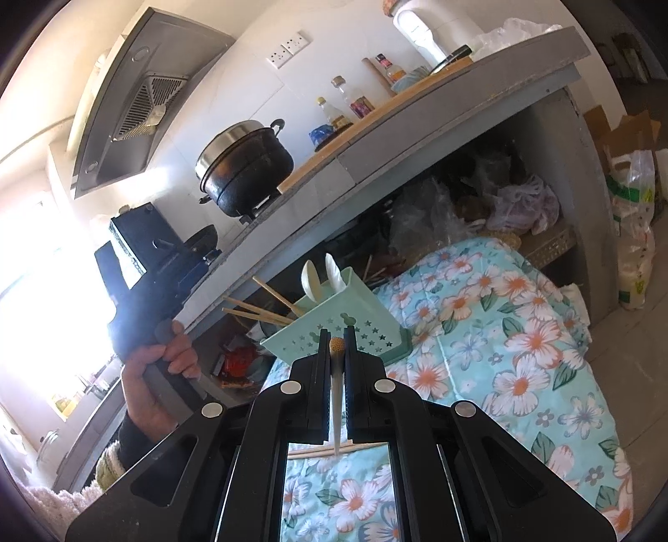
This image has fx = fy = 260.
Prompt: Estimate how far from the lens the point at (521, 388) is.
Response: Its depth is about 181 mm.

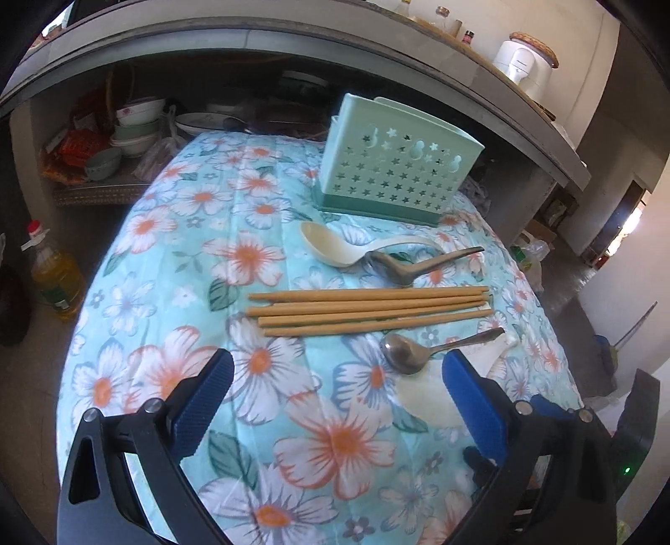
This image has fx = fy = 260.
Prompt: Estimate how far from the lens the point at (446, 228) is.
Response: Its depth is about 335 mm.

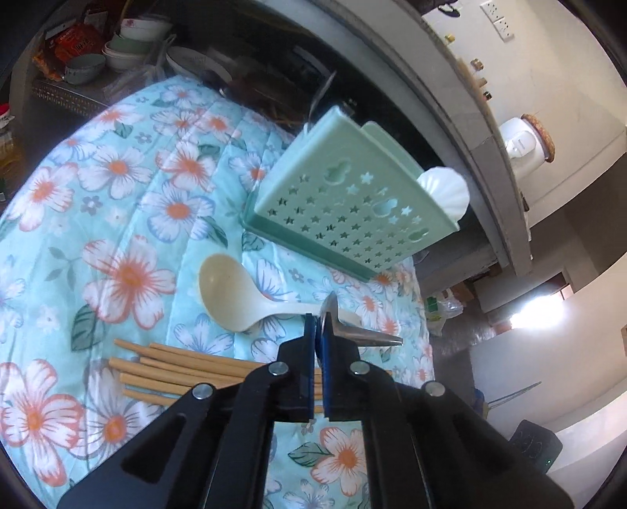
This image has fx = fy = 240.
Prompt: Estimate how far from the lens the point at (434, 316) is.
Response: Its depth is about 885 mm.

